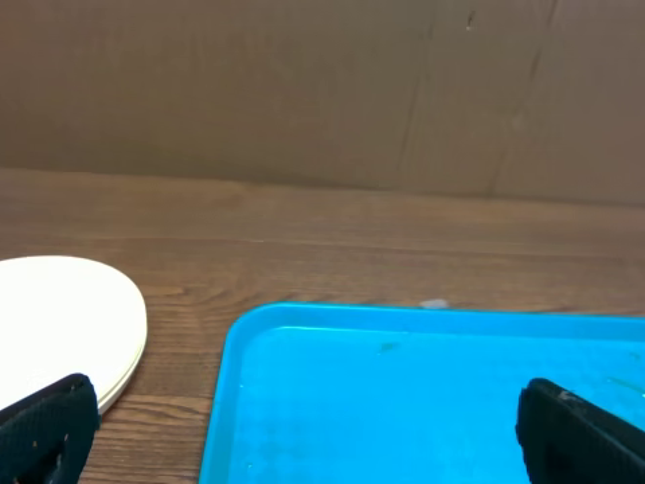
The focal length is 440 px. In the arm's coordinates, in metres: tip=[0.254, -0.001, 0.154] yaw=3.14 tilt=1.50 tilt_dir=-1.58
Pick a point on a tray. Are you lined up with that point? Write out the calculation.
Tray: pixel (367, 395)
Where the gripper would land if lowered straight down: below the picture
Error right in the picture ≈ 0.057 m
Error up in the picture ≈ 0.143 m
Picture right, in the arm's axes = (cos(yaw), sin(yaw)) = (cos(3.14), sin(3.14)) = (-1.000, 0.002)
Picture up, in the arm's axes = (-sin(yaw), cos(yaw)) = (-0.002, -1.000)
Move = error right · picture right + error up · picture up = 0.057 · (-1.000, 0.002) + 0.143 · (-0.002, -1.000) = (-0.057, -0.143) m
Target = tip + move = (0.254, -0.001) + (-0.057, -0.143) = (0.197, -0.144) m
Length of the move = √((-0.057)² + (-0.143)²) = 0.154 m
Lined up (within 0.02 m)? 0.154 ≥ 0.02, so no
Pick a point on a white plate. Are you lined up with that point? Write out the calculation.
White plate: pixel (30, 320)
Where the gripper would land if lowered straight down: below the picture
Error right in the picture ≈ -0.202 m
Error up in the picture ≈ 0.195 m
Picture right, in the arm's axes = (cos(yaw), sin(yaw)) = (cos(3.14), sin(3.14)) = (-1.000, 0.002)
Picture up, in the arm's axes = (-sin(yaw), cos(yaw)) = (-0.002, -1.000)
Move = error right · picture right + error up · picture up = -0.202 · (-1.000, 0.002) + 0.195 · (-0.002, -1.000) = (0.202, -0.195) m
Target = tip + move = (0.254, -0.001) + (0.202, -0.195) = (0.456, -0.196) m
Length of the move = √(0.202² + (-0.195)²) = 0.281 m
Lined up (within 0.02 m)? 0.281 ≥ 0.02, so no
